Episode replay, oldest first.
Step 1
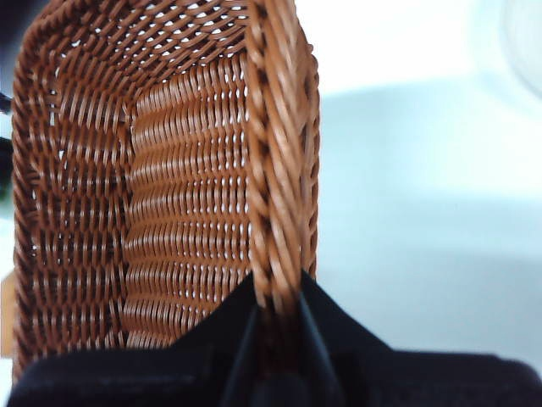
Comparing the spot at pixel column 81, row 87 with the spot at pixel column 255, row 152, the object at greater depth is the spot at pixel column 81, row 87.
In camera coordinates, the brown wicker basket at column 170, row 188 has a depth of 231mm.
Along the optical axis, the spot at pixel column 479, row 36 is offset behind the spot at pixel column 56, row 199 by 112mm.
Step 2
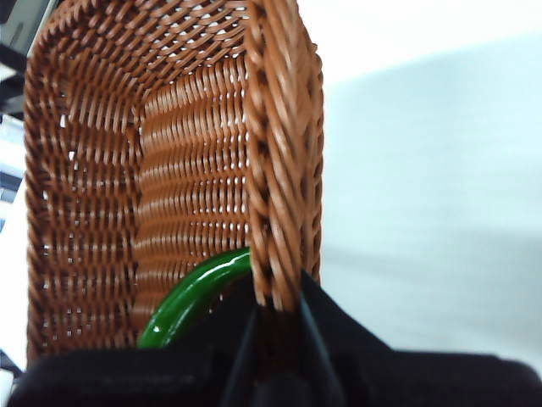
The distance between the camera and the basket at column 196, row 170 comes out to 220mm.
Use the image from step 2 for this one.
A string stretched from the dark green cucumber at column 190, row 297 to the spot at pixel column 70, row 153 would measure 133mm.
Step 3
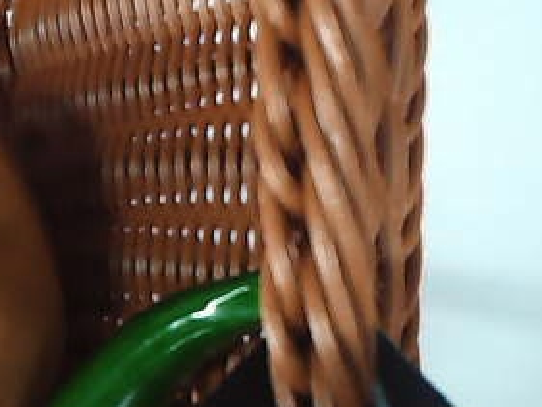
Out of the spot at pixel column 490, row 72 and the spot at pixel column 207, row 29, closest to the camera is the spot at pixel column 207, row 29.
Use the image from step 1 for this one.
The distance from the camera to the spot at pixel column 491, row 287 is 268mm.
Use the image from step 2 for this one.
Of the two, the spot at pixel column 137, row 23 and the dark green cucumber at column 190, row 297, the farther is the spot at pixel column 137, row 23.
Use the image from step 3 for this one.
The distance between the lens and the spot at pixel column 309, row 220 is 106mm.
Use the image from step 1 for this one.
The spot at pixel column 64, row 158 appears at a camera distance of 235mm.
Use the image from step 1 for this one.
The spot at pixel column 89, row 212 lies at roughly 243mm from the camera.
